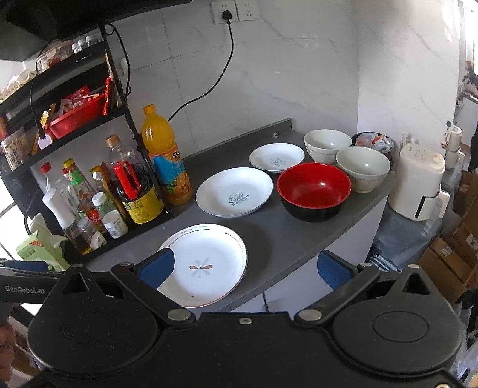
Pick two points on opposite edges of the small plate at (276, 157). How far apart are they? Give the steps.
Actual size ≈ 17.9 cm
Opposite edges: (249, 158), (304, 158)
Size in pixels = 304 - 249 = 55 px
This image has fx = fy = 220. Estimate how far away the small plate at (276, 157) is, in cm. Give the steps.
Depth = focal length * actual size / size in pixels = 220 * 17.9 / 55 = 71.6 cm
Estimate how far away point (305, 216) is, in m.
0.453
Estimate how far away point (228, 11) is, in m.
0.537
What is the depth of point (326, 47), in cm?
81.8
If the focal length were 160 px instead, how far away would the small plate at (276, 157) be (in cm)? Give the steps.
Depth = focal length * actual size / size in pixels = 160 * 17.9 / 55 = 52.1 cm
